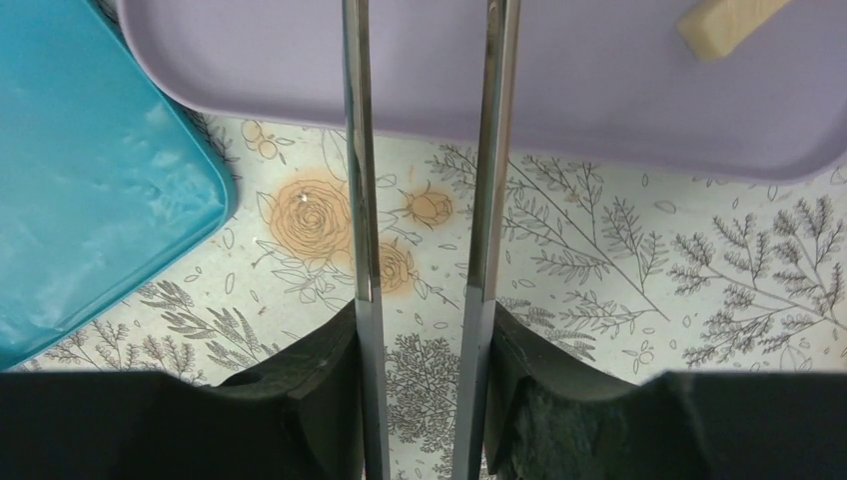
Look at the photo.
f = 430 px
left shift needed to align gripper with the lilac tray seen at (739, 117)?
No.
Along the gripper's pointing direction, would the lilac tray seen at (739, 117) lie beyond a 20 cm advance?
No.
